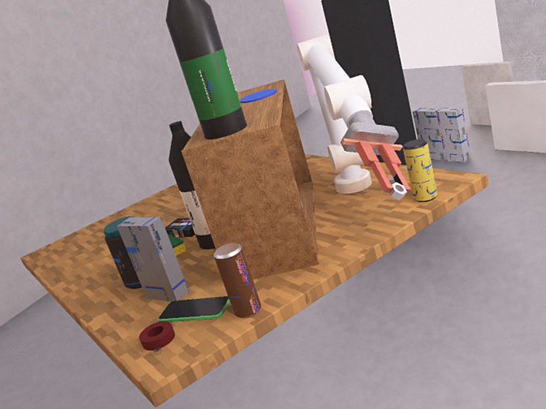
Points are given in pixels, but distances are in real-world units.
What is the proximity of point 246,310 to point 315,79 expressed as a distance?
0.666m

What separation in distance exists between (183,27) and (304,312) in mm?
1772

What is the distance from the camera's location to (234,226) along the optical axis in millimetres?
1139

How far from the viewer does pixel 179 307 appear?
114.4cm

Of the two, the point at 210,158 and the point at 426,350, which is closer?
the point at 210,158

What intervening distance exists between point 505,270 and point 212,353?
1.822 m

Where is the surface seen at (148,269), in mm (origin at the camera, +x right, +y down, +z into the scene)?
(-260, 134, 1183)

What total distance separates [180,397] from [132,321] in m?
1.214

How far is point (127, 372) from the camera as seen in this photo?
1.007 m

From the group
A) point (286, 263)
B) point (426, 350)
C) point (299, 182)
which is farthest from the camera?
point (426, 350)

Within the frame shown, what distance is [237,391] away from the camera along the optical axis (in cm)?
218.9

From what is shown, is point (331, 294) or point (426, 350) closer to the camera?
point (426, 350)

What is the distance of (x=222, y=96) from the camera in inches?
42.20

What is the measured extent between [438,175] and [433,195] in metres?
0.142

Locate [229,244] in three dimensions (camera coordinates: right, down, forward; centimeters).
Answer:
(-7.9, 7.3, 104.0)

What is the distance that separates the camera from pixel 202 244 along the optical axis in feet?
4.571

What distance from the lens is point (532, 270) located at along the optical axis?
2.393m

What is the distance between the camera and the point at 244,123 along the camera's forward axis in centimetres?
111.9

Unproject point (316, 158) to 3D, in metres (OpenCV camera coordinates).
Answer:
(0.137, -0.145, 1.813)

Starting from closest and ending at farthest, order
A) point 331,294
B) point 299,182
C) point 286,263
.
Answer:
point 286,263, point 299,182, point 331,294

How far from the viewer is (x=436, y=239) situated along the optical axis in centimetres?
284.8

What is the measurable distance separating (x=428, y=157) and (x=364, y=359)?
1.130 m
